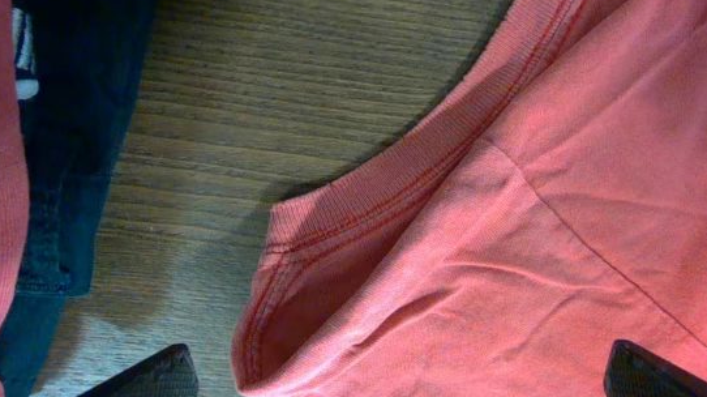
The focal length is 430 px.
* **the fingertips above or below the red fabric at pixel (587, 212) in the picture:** below
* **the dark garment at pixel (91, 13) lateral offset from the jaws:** 8.2 centimetres left
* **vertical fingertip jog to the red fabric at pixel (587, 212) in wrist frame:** 0.1 centimetres up
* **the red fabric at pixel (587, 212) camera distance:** 16.4 centimetres
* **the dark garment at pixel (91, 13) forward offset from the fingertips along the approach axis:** 5.2 centimetres
